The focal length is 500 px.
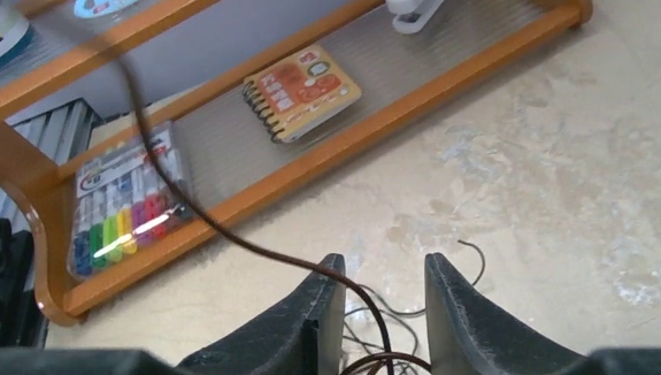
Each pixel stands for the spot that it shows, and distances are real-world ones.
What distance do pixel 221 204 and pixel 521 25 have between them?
0.992 ft

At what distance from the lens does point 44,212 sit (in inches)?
17.66

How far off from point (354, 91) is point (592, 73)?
0.194 meters

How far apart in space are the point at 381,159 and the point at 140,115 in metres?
0.265

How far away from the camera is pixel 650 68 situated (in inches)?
14.25

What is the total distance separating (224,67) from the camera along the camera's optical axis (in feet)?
1.953

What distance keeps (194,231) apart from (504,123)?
0.254m

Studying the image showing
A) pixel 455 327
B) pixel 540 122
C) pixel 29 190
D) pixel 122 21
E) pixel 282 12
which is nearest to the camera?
pixel 455 327

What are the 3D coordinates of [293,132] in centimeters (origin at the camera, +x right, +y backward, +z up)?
(-2.9, -41.9, 4.4)

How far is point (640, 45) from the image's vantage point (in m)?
0.379

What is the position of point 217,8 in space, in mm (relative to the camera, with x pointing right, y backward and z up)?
(-118, -556, 190)

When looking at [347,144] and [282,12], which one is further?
[282,12]

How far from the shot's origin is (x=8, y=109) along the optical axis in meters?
0.329

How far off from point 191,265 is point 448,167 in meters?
0.217

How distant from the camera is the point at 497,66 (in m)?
0.395

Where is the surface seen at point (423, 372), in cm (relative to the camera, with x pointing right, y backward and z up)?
(5.5, -28.7, -10.9)

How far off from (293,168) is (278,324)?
313mm

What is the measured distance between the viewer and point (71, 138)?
23.33 inches

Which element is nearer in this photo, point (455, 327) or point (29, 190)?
point (455, 327)

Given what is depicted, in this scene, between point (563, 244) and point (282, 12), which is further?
point (282, 12)

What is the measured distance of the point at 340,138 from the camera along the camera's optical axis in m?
0.402

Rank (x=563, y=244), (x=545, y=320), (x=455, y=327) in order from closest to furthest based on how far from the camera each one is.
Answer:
(x=455, y=327), (x=545, y=320), (x=563, y=244)

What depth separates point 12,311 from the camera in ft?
1.449
